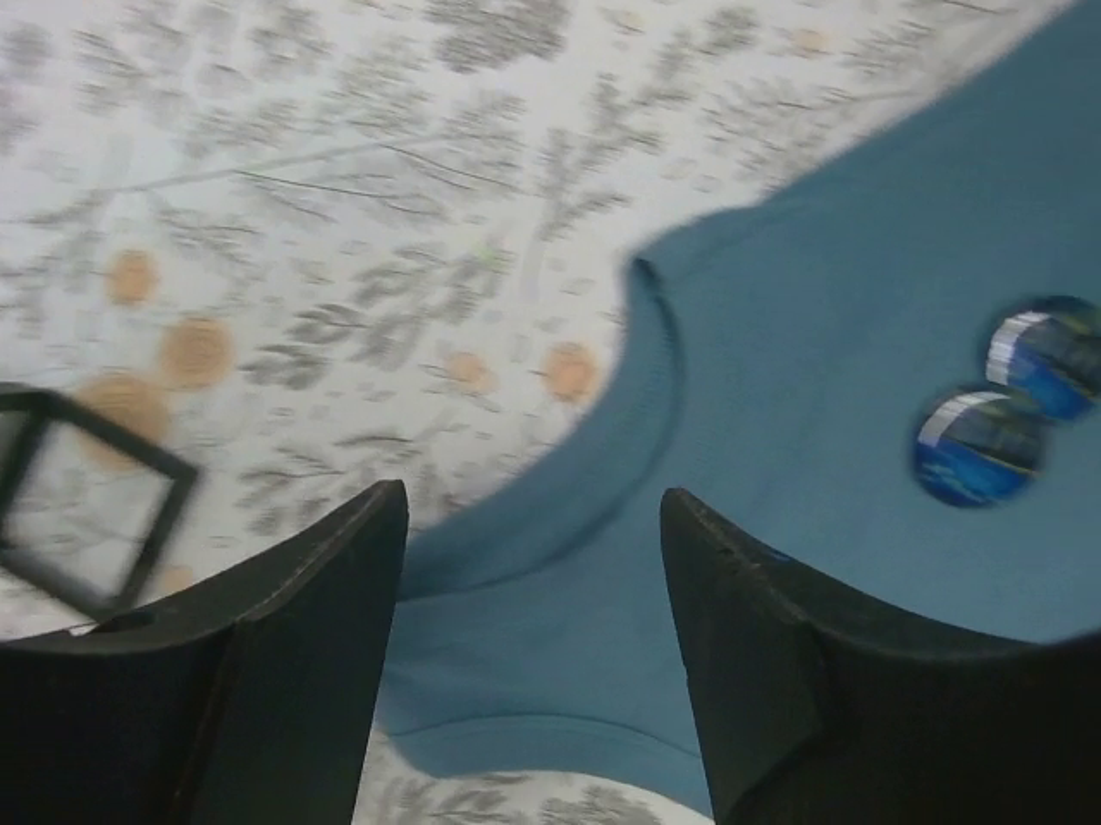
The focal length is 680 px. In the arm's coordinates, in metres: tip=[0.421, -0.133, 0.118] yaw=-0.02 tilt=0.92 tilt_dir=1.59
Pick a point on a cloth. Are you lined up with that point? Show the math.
Cloth: pixel (797, 325)
Spot straight below the gripper: (546, 478)
Error right in the picture ≈ 0.089 m
Error up in the picture ≈ 0.055 m
Picture right, in the arm's axes = (cos(yaw), sin(yaw)) = (cos(-0.02), sin(-0.02)) = (1.000, -0.020)
Picture up, in the arm's axes = (-sin(yaw), cos(yaw)) = (0.020, 1.000)
Move = error right × picture right + error up × picture up = 0.089 × (1.000, -0.020) + 0.055 × (0.020, 1.000) = (0.090, 0.053) m
New position = tip + move = (0.421, -0.133) + (0.090, 0.053) = (0.511, -0.080) m
Distance to move = √(0.090² + 0.053²) = 0.104 m
Lined up (within 0.02 m)? 0.104 ≥ 0.02, so no
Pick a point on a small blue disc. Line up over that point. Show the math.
Small blue disc: pixel (981, 439)
Spot straight below the gripper: (546, 478)
Error right in the picture ≈ 0.148 m
Error up in the picture ≈ 0.015 m
Picture right, in the arm's axes = (cos(yaw), sin(yaw)) = (cos(-0.02), sin(-0.02)) = (1.000, -0.020)
Picture up, in the arm's axes = (-sin(yaw), cos(yaw)) = (0.020, 1.000)
Move = error right × picture right + error up × picture up = 0.148 × (1.000, -0.020) + 0.015 × (0.020, 1.000) = (0.148, 0.012) m
New position = tip + move = (0.421, -0.133) + (0.148, 0.012) = (0.569, -0.121) m
Distance to move = √(0.148² + 0.012²) = 0.148 m
Already lined up (within 0.02 m)? 0.148 ≥ 0.02, so no
